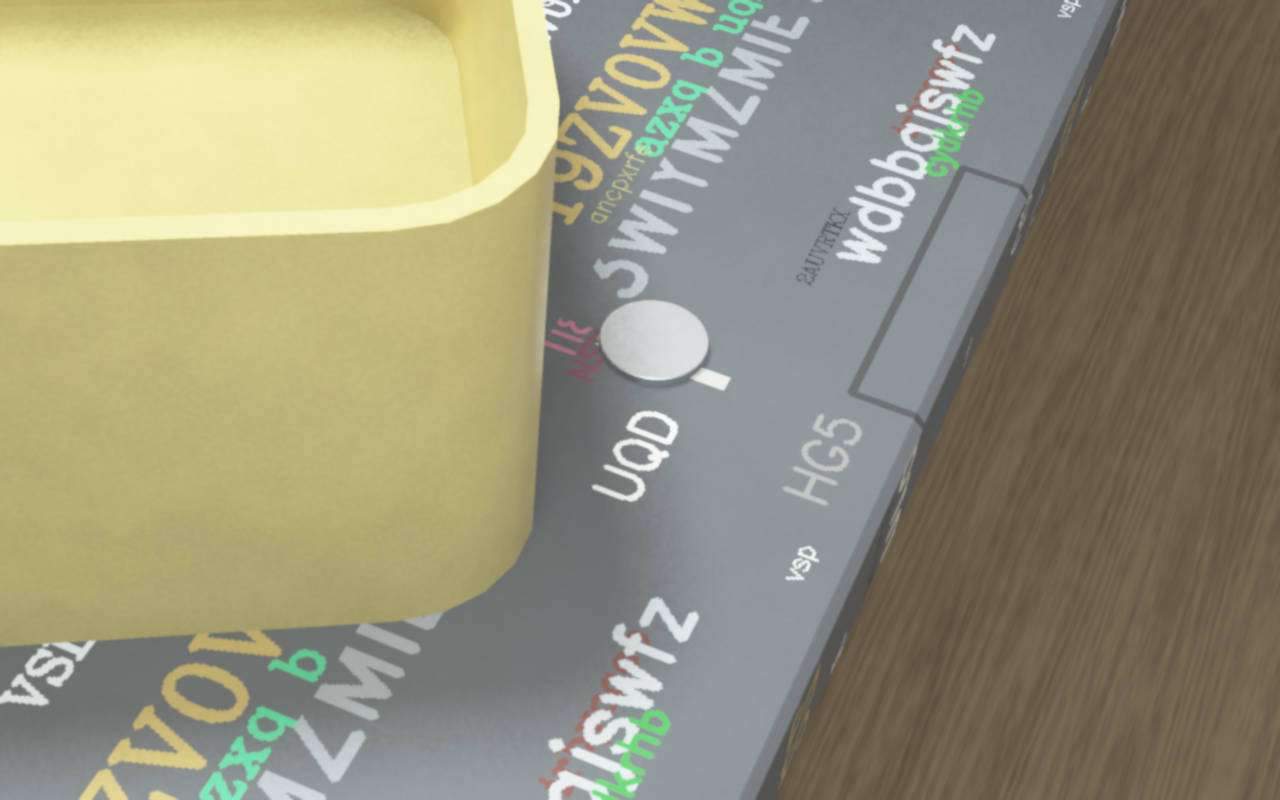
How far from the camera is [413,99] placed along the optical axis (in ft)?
1.371

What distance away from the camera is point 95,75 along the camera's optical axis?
41.5cm

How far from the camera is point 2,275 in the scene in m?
0.272

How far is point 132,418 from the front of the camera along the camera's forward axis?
294mm

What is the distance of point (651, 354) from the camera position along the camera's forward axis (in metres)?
0.378

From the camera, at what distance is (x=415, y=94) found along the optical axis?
1.375 feet

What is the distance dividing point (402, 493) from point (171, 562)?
1.44 inches

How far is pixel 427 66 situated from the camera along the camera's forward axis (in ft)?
1.394

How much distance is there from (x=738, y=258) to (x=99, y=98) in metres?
0.127

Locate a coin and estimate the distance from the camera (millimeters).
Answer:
(653, 343), 379 millimeters

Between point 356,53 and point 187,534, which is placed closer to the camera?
point 187,534

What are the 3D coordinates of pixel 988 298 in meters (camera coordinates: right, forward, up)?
(0.067, 0.413, 0.020)

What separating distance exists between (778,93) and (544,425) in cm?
10.3

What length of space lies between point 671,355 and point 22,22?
15.2 cm

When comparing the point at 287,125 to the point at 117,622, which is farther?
the point at 287,125

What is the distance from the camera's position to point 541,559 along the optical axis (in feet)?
1.140

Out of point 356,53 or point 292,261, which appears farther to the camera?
point 356,53

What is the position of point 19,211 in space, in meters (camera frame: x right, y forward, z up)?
(-0.113, 0.388, 0.034)
